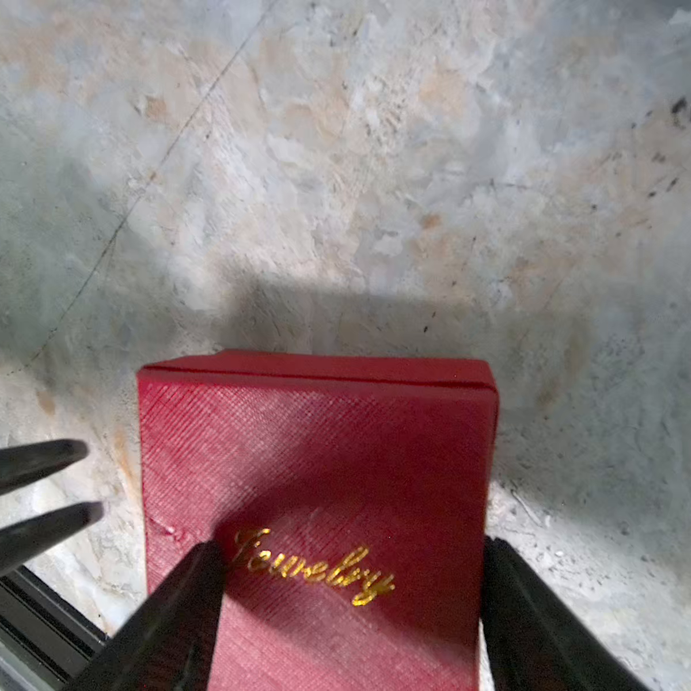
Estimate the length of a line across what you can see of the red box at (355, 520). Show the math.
Real span ≈ 8.1 cm
Edges: (145, 519), (483, 521)
Apparent span = √((483 − 145)² + (521 − 519)²) = 338 px
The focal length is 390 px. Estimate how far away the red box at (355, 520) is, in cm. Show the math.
Distance from the camera = focal length × real span ÷ apparent span = 390 × 8.1 ÷ 338 = 9.3 cm
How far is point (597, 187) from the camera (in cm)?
9.2
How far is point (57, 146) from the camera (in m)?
0.134
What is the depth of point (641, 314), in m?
0.094
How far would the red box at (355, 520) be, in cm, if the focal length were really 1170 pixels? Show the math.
Distance from the camera = focal length × real span ÷ apparent span = 1170 × 8.1 ÷ 338 = 28.0 cm
